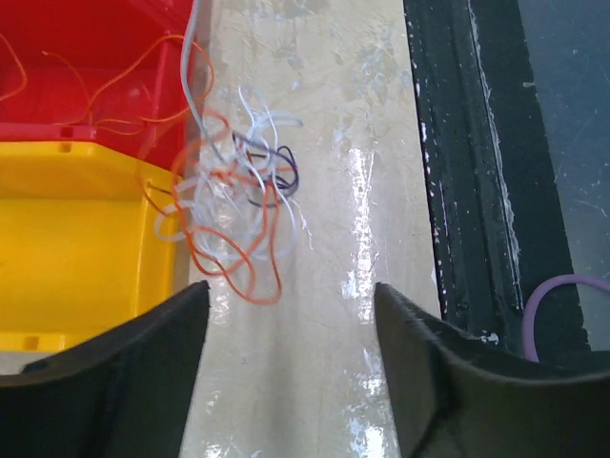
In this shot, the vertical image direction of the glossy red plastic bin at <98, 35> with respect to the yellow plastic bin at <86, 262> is up.
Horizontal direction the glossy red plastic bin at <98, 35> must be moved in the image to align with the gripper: right.
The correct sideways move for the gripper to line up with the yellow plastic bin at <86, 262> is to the left.
